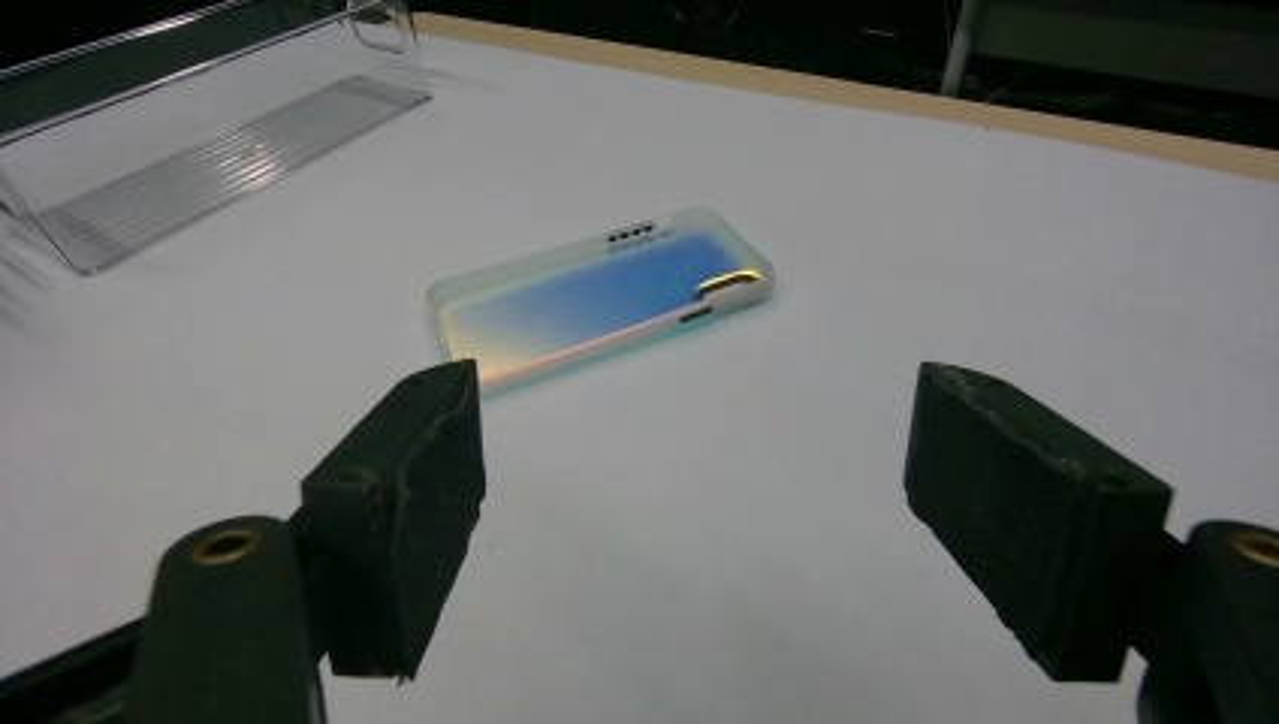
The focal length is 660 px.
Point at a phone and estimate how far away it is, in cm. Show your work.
Position in the image: (565, 306)
Endpoints: (444, 342), (753, 249)
Size in pixels = sqrt((753 - 444)^2 + (342 - 249)^2) = 323 px
True size ≈ 14.7 cm
Distance from the camera = focal length * true size / size in pixels = 660 * 14.7 / 323 = 30.0 cm
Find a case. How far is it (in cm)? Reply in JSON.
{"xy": [227, 92], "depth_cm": 50.6}
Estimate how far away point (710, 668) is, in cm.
18.1
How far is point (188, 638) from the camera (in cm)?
5.2
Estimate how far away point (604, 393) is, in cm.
25.7
